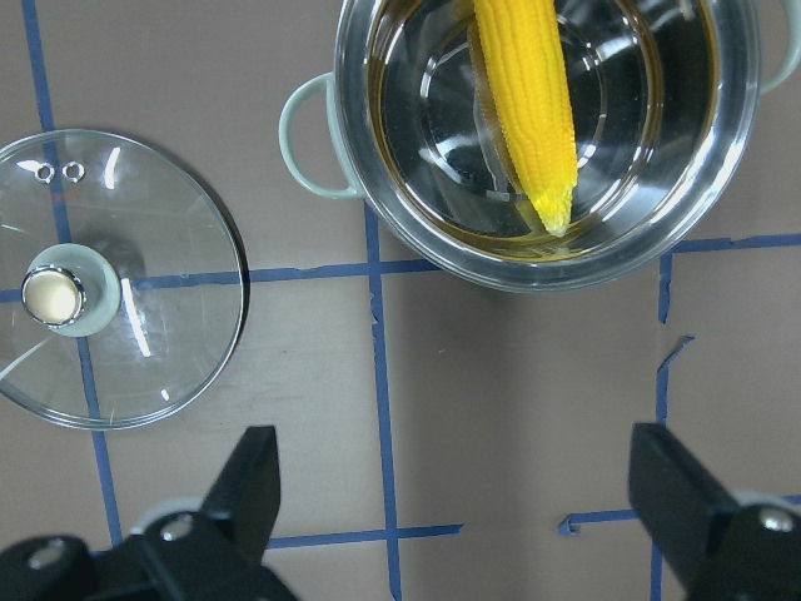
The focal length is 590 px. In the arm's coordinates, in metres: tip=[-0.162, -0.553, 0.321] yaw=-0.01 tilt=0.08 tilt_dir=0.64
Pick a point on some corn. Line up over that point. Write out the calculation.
Corn: pixel (518, 30)
Spot straight below the gripper: (410, 283)
Offset right in the image ~ 0.064 m
Offset up in the image ~ 0.166 m
Image right, in the arm's axes = (cos(yaw), sin(yaw)) = (cos(-0.01), sin(-0.01)) = (1.000, -0.010)
Image up, in the arm's axes = (-sin(yaw), cos(yaw)) = (0.010, 1.000)
Move = offset right * image right + offset up * image up = 0.064 * (1.000, -0.010) + 0.166 * (0.010, 1.000) = (0.066, 0.165) m
Goal = tip + move = (-0.162, -0.553) + (0.066, 0.165) = (-0.096, -0.388) m
Length of the move = sqrt(0.066**2 + 0.165**2) = 0.178 m
Lined up before the move (within 0.02 m)? 0.178 >= 0.02, so no
